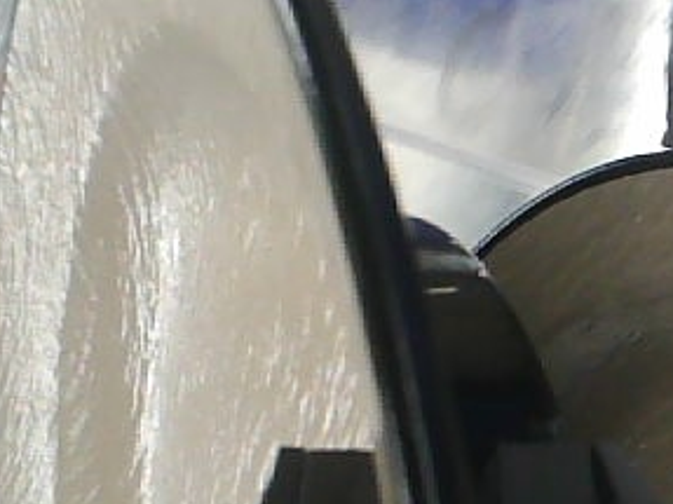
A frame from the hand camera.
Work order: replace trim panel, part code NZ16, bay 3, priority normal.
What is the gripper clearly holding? Nothing that can be clearly seen
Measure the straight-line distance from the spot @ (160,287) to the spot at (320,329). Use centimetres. 7.1 cm
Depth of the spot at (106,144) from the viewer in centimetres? 22.1 cm
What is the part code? The part code is NZ16.
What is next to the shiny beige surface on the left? A long, dark, curved edge runs next to the shiny beige surface.
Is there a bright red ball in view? No, there is no bright red ball in view.
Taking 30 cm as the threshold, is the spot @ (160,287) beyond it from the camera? No
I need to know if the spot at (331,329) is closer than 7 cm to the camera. No
